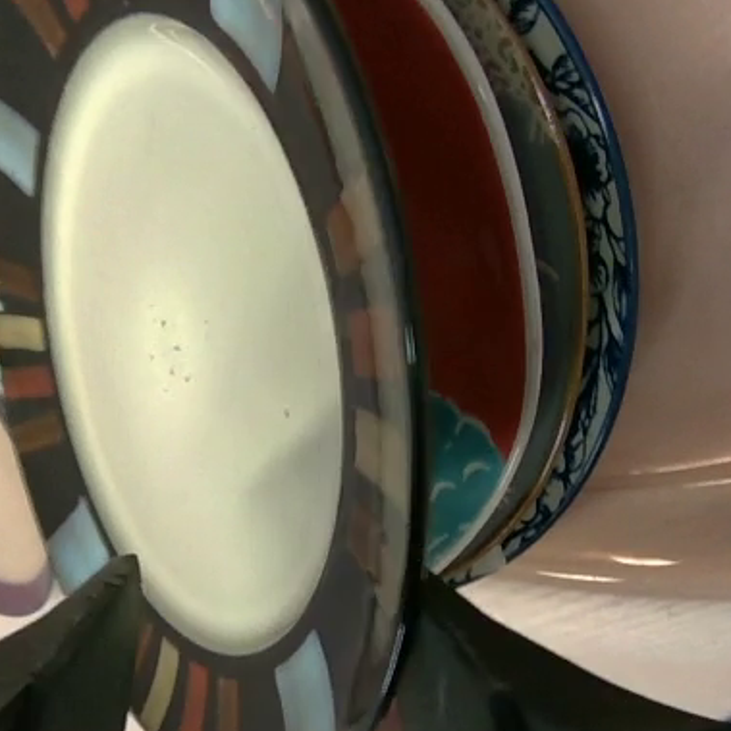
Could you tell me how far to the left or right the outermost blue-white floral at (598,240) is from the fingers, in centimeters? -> right: 8
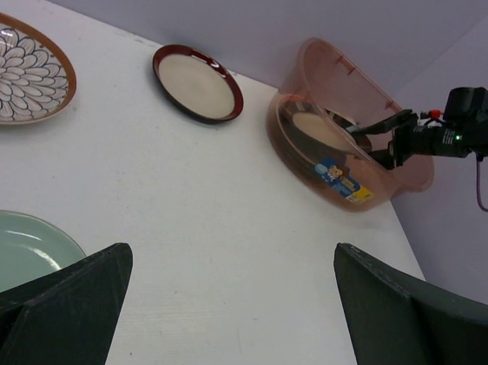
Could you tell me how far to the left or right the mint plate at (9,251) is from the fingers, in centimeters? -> left: 25
